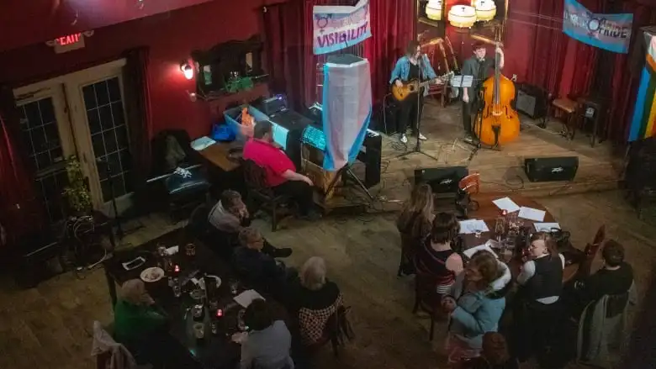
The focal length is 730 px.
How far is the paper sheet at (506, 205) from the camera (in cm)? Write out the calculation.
Edges: (492, 201), (520, 208)
Real size ≈ 28.8 cm
Size in the image = √((520 - 492)² + (208 - 201)²) = 29 px
Depth = focal length · real size / size in the image = 730 · 28.8 / 29 = 725.0 cm
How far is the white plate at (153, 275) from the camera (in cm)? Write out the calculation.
Edges: (139, 276), (164, 273)
Real size ≈ 21.4 cm
Size in the image = √((164 - 139)² + (276 - 273)²) = 25 px
Depth = focal length · real size / size in the image = 730 · 21.4 / 25 = 624.9 cm
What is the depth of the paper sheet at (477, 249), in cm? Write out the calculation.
Edges: (463, 253), (496, 253)
Real size ≈ 29.9 cm
Size in the image = 496 - 463 = 33 px
Depth = focal length · real size / size in the image = 730 · 29.9 / 33 = 661.4 cm
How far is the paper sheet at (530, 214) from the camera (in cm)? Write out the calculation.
Edges: (518, 211), (544, 216)
Real size ≈ 25.8 cm
Size in the image = √((544 - 518)² + (216 - 211)²) = 26 px
Depth = focal length · real size / size in the image = 730 · 25.8 / 26 = 724.4 cm
